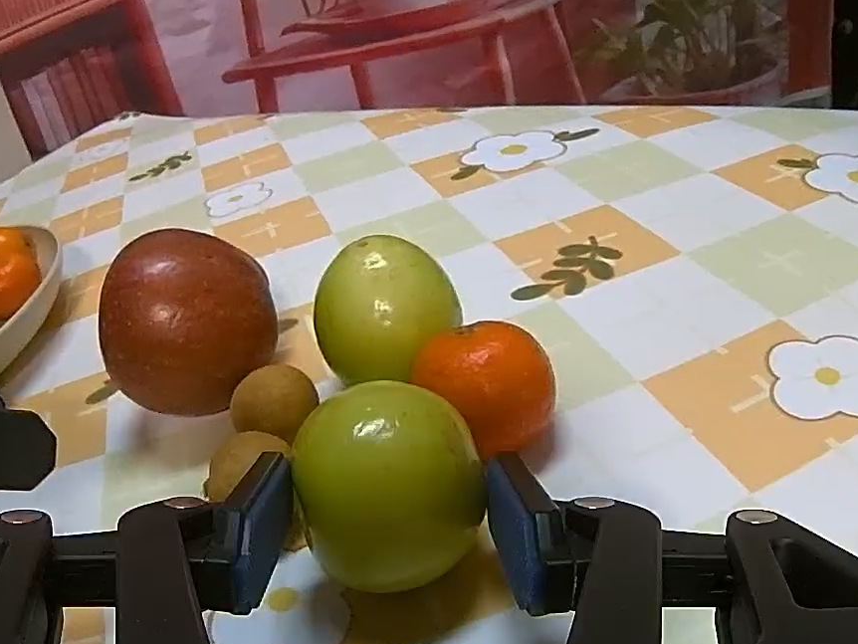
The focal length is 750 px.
[request] What distance is the glossy green round fruit located at 387,473 from the camera at? Roughly is fine. Write numbers in words.
[reply] Five inches
[request] What distance is the dark reddish-brown fruit located at 183,307 from the camera at? Roughly is fine. Write numbers in words.
[reply] Nine inches
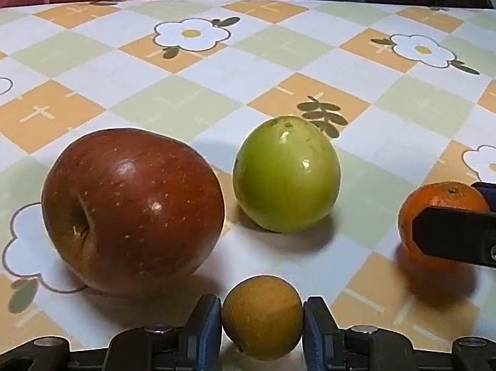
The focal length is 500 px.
[request] What distance is the brown fruit located at 133,203 from the camera at? Roughly is fine. Write numbers in words.
[reply] Six inches
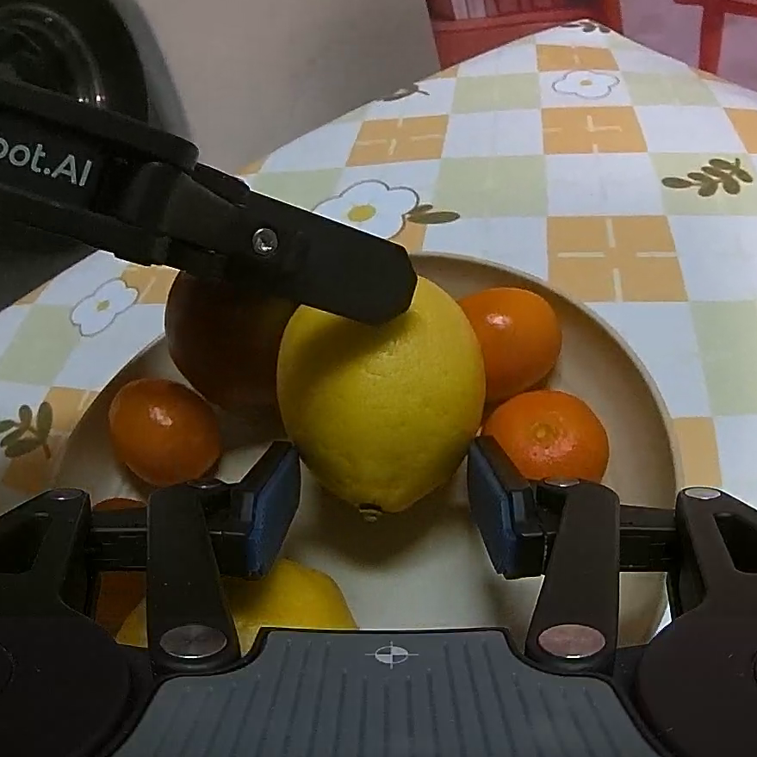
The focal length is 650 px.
[request] What distance is the yellow lemon located at 381,409 from the camera at? Roughly is fine. Write numbers in words.
[reply] Five inches
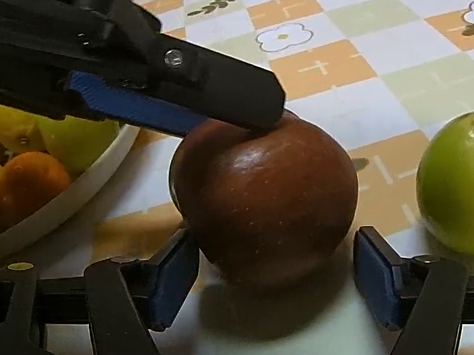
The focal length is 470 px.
[request] What distance is the dark apple from the camera at? Roughly is fine. Write numbers in words.
[reply] Five inches
